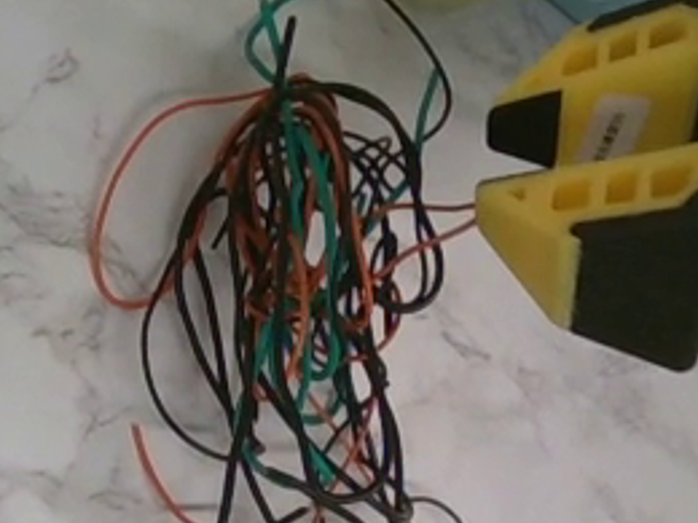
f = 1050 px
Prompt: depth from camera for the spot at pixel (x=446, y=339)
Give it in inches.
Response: Estimated at 16.1 inches.

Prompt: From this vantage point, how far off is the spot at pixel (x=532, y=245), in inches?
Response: Close to 10.2 inches.

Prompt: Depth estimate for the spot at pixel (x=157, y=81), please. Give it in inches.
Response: The depth is 13.2 inches.

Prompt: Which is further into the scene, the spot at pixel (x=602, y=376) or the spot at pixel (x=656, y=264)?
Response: The farther one is the spot at pixel (x=602, y=376).

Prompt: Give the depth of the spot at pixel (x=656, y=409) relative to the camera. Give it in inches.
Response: 20.1 inches, roughly.

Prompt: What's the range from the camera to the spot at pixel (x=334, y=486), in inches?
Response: Around 13.4 inches.

